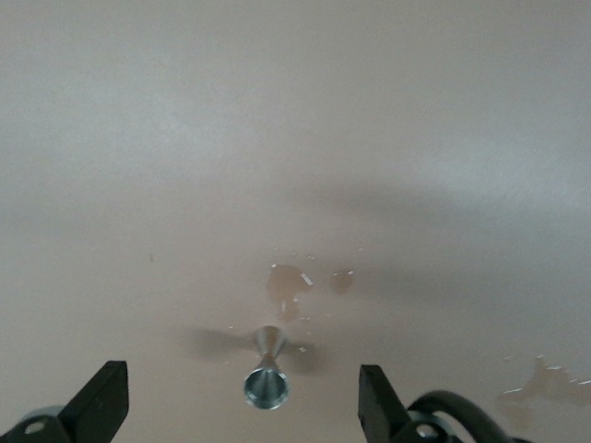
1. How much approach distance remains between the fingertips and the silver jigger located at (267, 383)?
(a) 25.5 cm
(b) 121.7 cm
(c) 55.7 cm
a
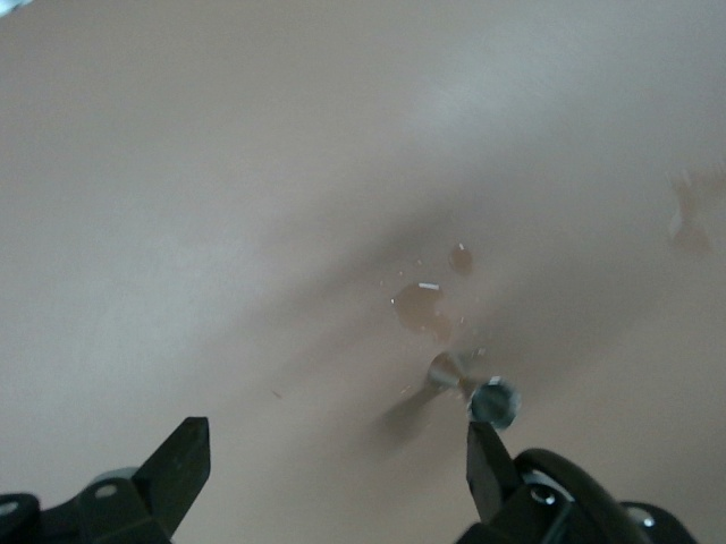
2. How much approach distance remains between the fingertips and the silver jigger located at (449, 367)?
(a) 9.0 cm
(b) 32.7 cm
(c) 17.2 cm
b
